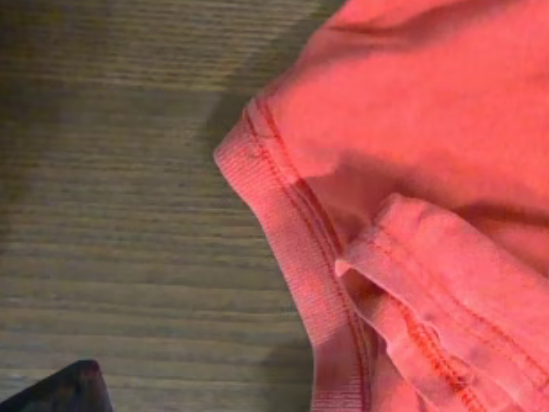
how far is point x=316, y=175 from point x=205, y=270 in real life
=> 5.1 cm
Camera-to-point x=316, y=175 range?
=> 19.7 cm
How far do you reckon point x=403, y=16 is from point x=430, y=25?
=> 1.0 cm
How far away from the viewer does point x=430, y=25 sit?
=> 19.0 cm
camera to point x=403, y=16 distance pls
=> 19.3 cm
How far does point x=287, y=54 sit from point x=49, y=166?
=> 9.1 cm
